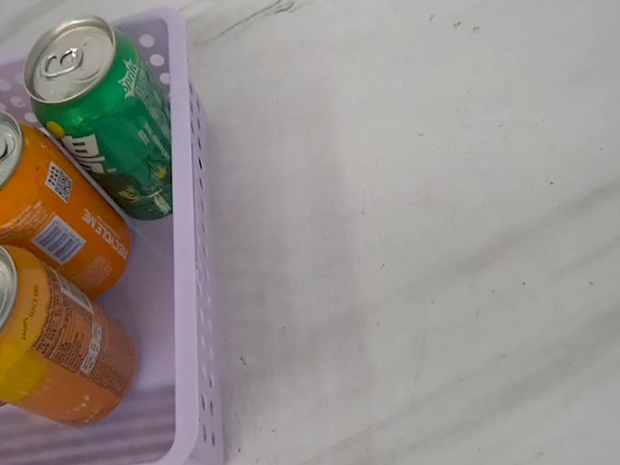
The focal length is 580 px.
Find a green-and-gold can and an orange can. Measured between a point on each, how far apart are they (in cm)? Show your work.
Green-and-gold can: pixel (94, 92), depth ≈ 29.4 cm
Orange can: pixel (14, 192), depth ≈ 28.6 cm
Gap in the image plane ≈ 6.1 cm
Depth gap = 29.4 - 28.6 = 0.8 cm
Distance = √(gap in the image plane² + depth gap²) = √(6.1² + 0.8²) = 6.2 cm
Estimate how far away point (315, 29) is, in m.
0.424
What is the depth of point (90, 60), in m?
0.300
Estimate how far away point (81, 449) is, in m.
0.343
